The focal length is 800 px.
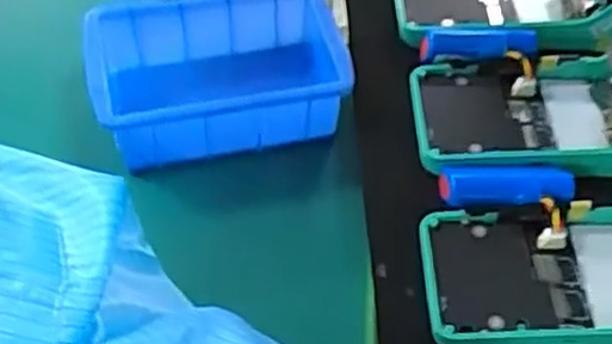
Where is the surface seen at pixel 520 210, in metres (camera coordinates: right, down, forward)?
(0.111, 0.020, 0.408)

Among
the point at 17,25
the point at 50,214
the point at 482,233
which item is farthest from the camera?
the point at 17,25

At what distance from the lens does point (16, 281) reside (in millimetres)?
238

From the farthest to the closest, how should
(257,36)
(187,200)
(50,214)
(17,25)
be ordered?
(17,25)
(257,36)
(187,200)
(50,214)

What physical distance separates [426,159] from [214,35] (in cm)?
16.0

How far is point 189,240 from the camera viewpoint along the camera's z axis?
0.445 metres

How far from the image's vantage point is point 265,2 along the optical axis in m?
0.487

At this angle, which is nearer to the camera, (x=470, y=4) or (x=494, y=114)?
(x=494, y=114)

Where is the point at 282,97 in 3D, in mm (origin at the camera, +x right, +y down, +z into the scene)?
(-13, -41, 438)

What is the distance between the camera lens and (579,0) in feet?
1.628

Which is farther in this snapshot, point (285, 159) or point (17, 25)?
point (17, 25)

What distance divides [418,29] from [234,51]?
11.9 cm

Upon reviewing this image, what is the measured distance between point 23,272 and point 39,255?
11 mm

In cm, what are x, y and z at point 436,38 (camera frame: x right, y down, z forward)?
(7.6, -7.8, 46.7)

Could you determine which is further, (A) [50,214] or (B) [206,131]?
(B) [206,131]

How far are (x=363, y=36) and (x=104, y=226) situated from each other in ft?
0.923

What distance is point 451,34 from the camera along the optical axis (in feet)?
1.544

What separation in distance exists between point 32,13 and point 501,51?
568 millimetres

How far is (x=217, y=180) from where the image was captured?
18.36 inches

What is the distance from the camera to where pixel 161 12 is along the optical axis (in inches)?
18.71

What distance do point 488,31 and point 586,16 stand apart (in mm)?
68

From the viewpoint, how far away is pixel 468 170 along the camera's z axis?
417 millimetres

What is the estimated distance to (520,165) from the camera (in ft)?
1.410
